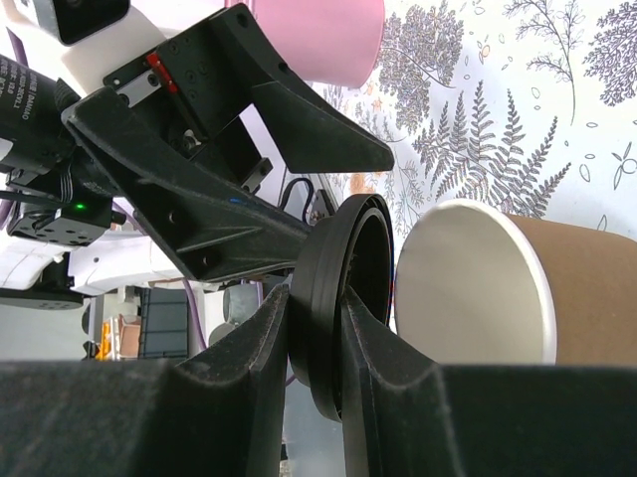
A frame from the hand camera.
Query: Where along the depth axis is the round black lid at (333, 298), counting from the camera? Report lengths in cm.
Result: Estimated at 12.2 centimeters.
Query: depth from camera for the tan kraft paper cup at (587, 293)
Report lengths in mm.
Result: Maybe 121 millimeters.
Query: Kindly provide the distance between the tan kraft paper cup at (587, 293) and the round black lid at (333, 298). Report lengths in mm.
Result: Roughly 79 millimeters in a straight line.
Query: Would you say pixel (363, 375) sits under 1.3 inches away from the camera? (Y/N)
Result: N
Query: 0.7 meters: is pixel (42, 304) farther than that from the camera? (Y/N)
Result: N
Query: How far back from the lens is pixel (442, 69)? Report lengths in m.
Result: Estimated at 0.307 meters.
